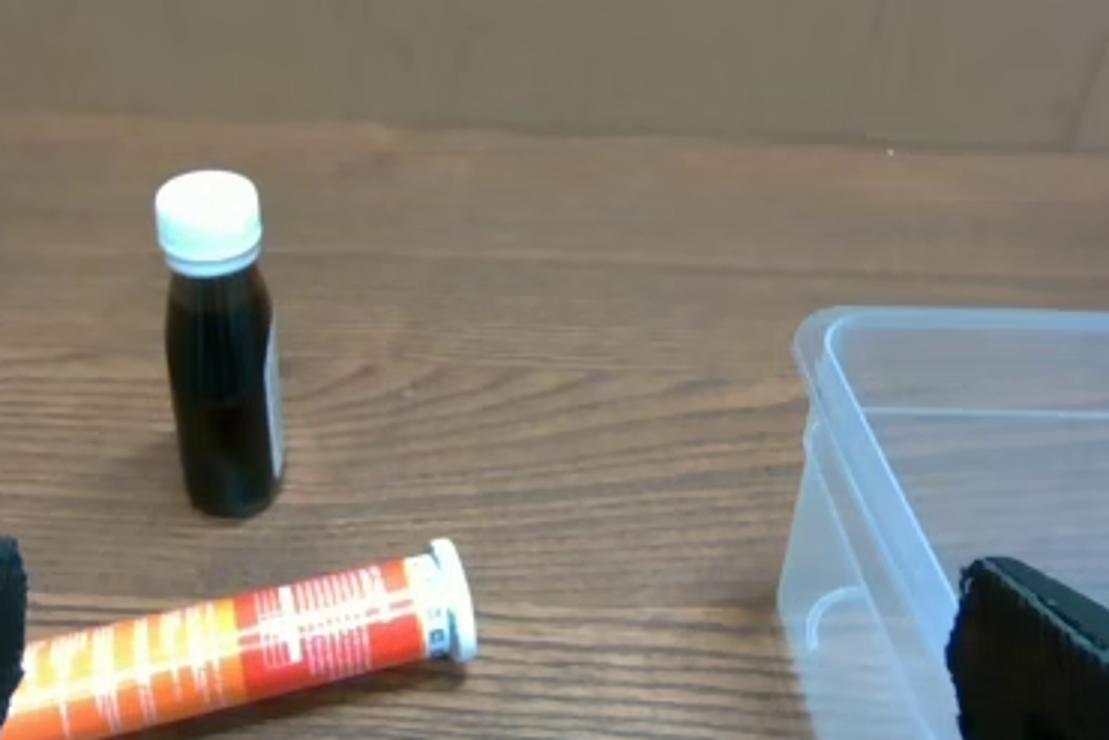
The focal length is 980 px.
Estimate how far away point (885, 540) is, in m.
0.199
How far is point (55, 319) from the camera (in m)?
0.422
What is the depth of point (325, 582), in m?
0.273
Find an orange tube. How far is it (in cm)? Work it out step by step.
Pixel: (133, 675)
Endpoints: (213, 600), (236, 702)
Size in pixels = √((236 − 213)² + (702 − 600)²) = 105 px
True size ≈ 2.7 cm
Depth = focal length × true size / size in pixels = 980 × 2.7 / 105 = 25.2 cm
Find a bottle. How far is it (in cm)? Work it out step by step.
Pixel: (220, 325)
Endpoints: (165, 348), (273, 340)
Size in pixels = √((273 − 165)² + (348 − 340)²) = 108 px
True size ≈ 3.2 cm
Depth = focal length × true size / size in pixels = 980 × 3.2 / 108 = 29.0 cm
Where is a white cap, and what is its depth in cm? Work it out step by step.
Pixel: (205, 199)
Endpoints: (157, 229), (258, 217)
Size in pixels = √((258 − 157)² + (229 − 217)²) = 102 px
True size ≈ 2.9 cm
Depth = focal length × true size / size in pixels = 980 × 2.9 / 102 = 27.9 cm
